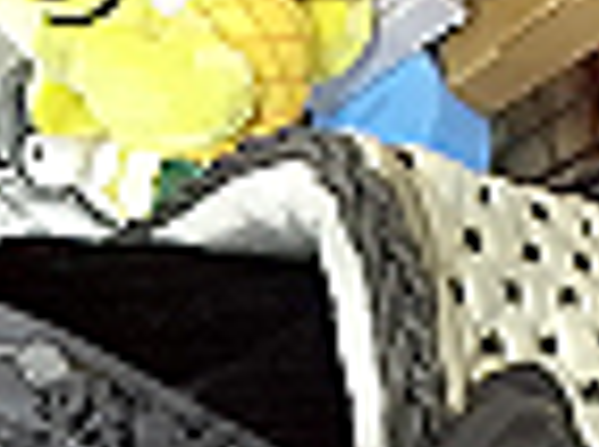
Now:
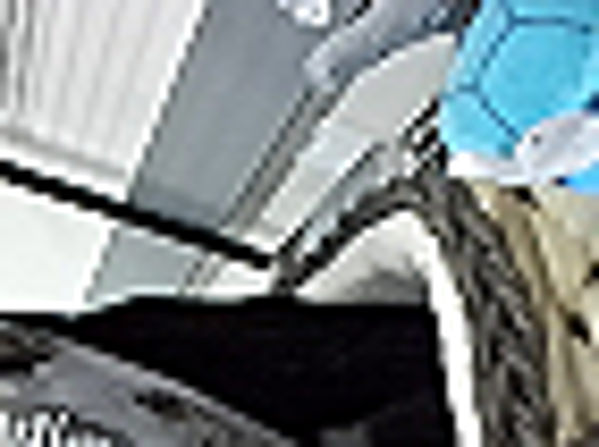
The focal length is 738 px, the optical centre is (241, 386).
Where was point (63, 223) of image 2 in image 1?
out of view
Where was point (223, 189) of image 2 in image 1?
out of view
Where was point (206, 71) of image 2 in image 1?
out of view
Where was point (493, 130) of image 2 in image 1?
out of view
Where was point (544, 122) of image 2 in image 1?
out of view
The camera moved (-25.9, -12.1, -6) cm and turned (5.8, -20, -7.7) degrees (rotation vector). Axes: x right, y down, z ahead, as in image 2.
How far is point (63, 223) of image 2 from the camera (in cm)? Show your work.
Match in image 1: out of view, so can't triangulate
Depth ≈ 100.5 cm
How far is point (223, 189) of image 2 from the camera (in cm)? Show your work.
Match in image 1: out of view, so can't triangulate
Depth ≈ 84.9 cm
